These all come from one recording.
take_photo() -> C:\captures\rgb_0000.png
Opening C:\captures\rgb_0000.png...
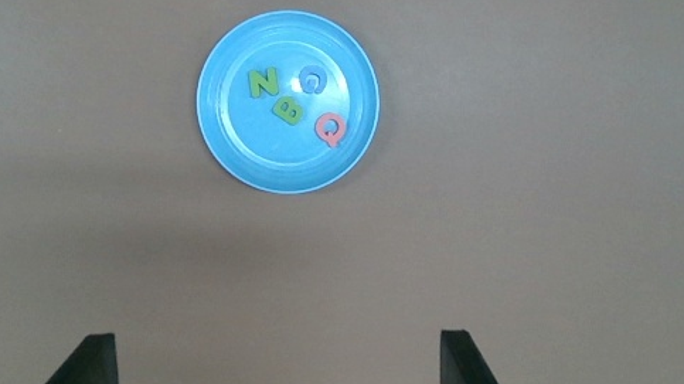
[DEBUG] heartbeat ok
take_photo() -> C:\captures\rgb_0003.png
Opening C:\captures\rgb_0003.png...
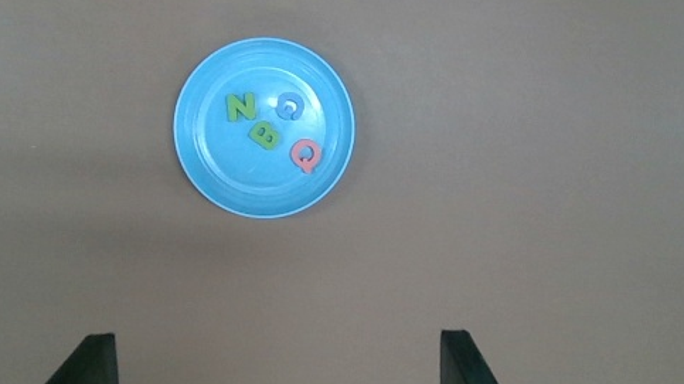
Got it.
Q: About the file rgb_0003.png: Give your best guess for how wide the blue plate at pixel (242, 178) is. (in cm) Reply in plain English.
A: 20.0cm
